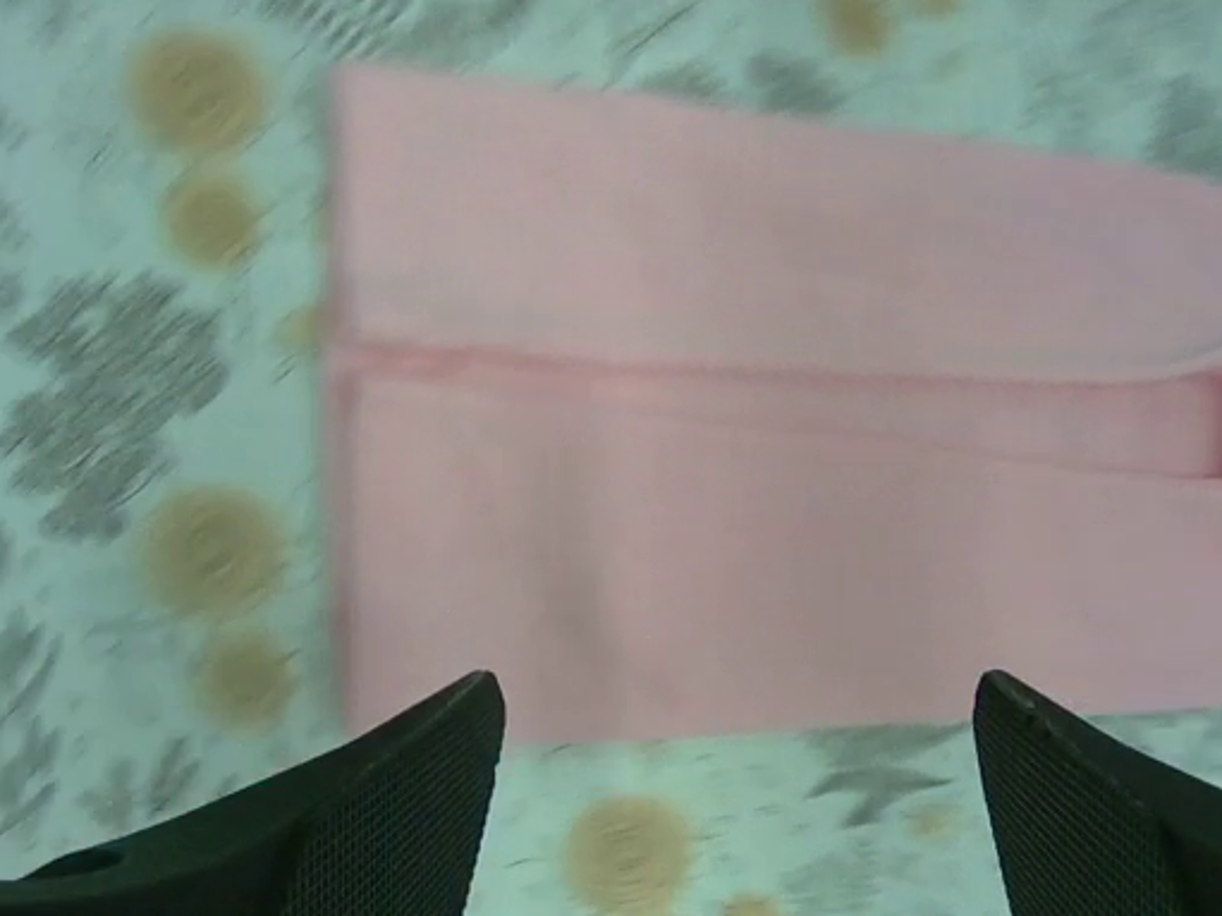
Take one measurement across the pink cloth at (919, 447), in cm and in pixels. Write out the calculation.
Actual size ≈ 23.3 cm
Edges: (919, 137), (919, 718)
Size in the image = 718 − 137 = 581 px
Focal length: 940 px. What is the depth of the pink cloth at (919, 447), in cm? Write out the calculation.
Distance from the camera = focal length × actual size / size in the image = 940 × 23.3 / 581 = 37.7 cm
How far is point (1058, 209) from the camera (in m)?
0.396
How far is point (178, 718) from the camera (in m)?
0.293
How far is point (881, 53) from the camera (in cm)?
37.1
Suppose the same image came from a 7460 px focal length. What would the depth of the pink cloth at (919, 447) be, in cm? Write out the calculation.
Distance from the camera = focal length × actual size / size in the image = 7460 × 23.3 / 581 = 299.2 cm
